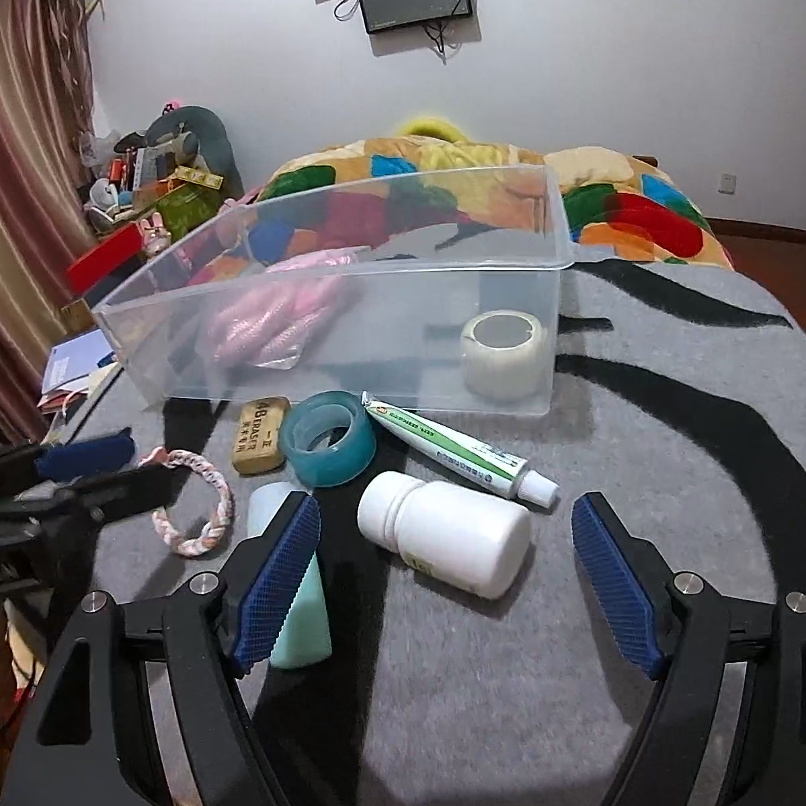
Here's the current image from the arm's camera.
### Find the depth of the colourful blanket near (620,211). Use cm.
Around 54.9 cm.

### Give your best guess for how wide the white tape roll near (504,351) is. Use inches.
Around 1.4 in.

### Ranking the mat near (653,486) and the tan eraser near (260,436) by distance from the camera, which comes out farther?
The tan eraser.

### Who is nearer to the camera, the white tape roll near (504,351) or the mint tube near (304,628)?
The mint tube.

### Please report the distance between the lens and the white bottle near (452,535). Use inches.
Around 4.2 in.

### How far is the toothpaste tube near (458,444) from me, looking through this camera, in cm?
Around 14.7 cm.

